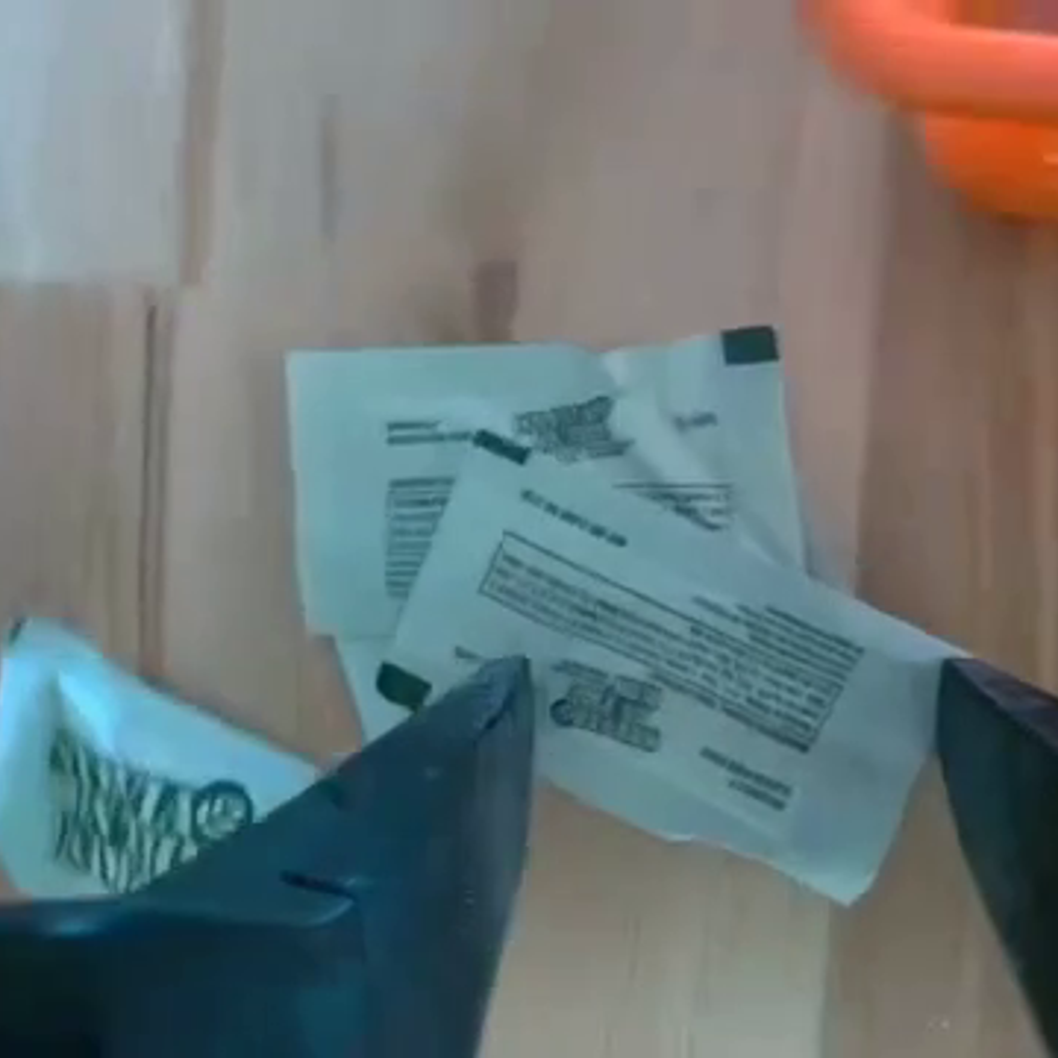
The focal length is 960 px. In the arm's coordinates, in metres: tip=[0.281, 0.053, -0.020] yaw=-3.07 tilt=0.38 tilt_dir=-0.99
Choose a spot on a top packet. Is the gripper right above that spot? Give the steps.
Top packet: at (689, 692)
Going straight down, the gripper lands at: (748, 695)
Gap right in the image ≈ -0.005 m
Gap up in the image ≈ 0.001 m
Image right, in the arm's axes = (cos(yaw), sin(yaw)) = (cos(-3.07), sin(-3.07)) = (-0.997, -0.072)
Image up, in the arm's axes = (-sin(yaw), cos(yaw)) = (0.072, -0.997)
Move = gap right × image right + gap up × image up = -0.005 × (-0.997, -0.072) + 0.001 × (0.072, -0.997) = (0.005, -0.001) m
Goal = tip + move = (0.281, 0.053) + (0.005, -0.001) = (0.286, 0.052) m
Length of the move = √(0.005² + (-0.001)²) = 0.005 m
Lined up (within 0.02 m)? 0.005 < 0.02, so yes
